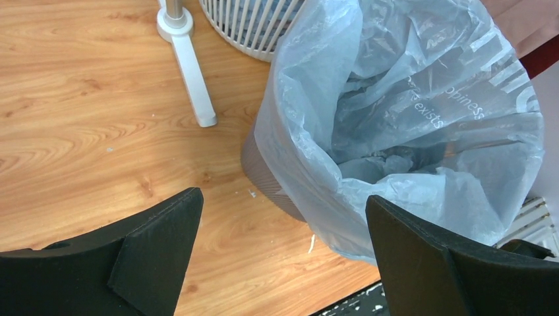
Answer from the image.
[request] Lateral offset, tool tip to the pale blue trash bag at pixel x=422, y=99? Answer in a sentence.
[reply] The left/right displacement of the pale blue trash bag at pixel x=422, y=99 relative to the tool tip is 0.152 m to the right.
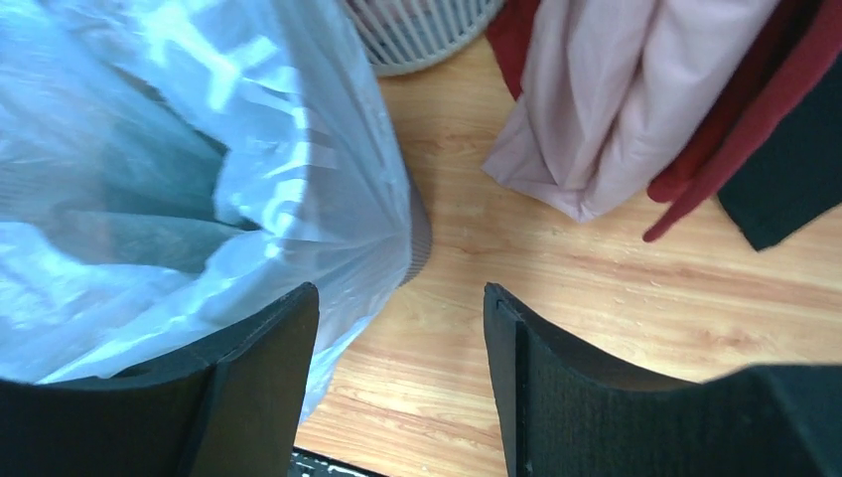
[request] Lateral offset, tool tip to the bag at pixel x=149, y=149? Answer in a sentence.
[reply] The left/right displacement of the bag at pixel x=149, y=149 relative to the tool tip is 0.195 m to the left.
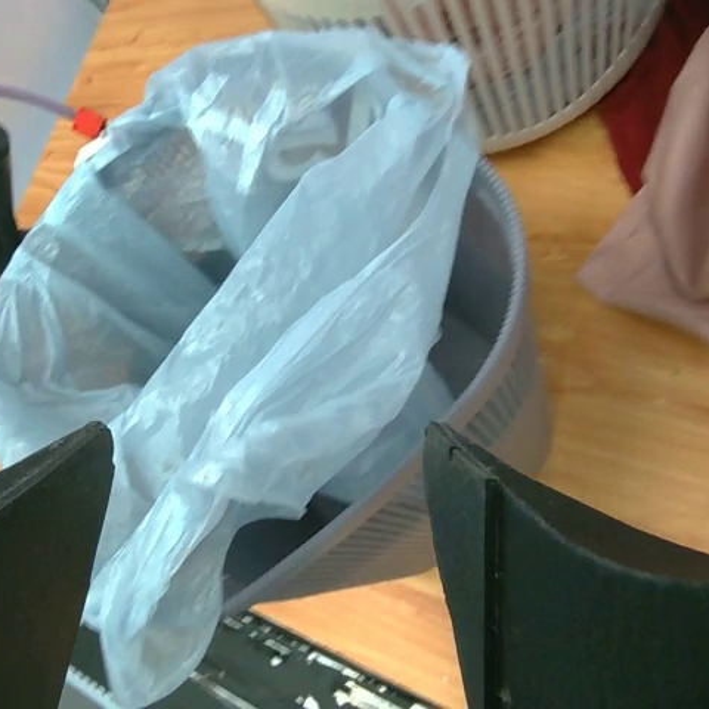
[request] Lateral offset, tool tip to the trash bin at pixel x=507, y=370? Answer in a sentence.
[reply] The left/right displacement of the trash bin at pixel x=507, y=370 relative to the tool tip is 0.081 m to the right.
